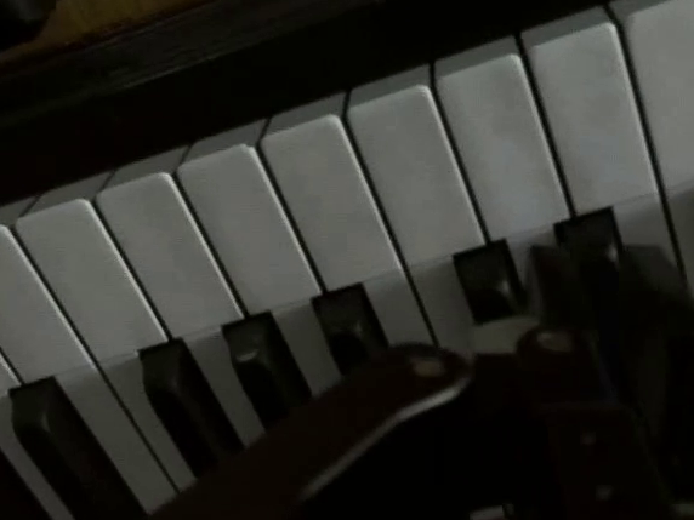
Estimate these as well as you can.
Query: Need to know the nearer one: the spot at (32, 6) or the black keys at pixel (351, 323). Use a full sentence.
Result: When the spot at (32, 6) and the black keys at pixel (351, 323) are compared by distance to the camera, the closer is the black keys at pixel (351, 323).
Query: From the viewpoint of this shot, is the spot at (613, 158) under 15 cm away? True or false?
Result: False
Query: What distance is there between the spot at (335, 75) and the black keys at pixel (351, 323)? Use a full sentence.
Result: The 3D distance between the spot at (335, 75) and the black keys at pixel (351, 323) comes to 6.6 cm.
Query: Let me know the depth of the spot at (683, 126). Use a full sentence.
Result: The depth of the spot at (683, 126) is 21.3 cm.
